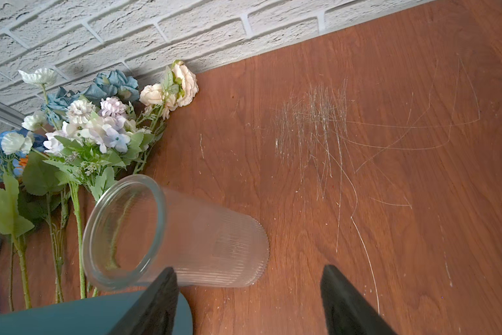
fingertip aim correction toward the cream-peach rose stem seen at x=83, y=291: Left 10.8 in, then down 10.7 in
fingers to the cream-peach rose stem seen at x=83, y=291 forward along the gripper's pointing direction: 6.7 in
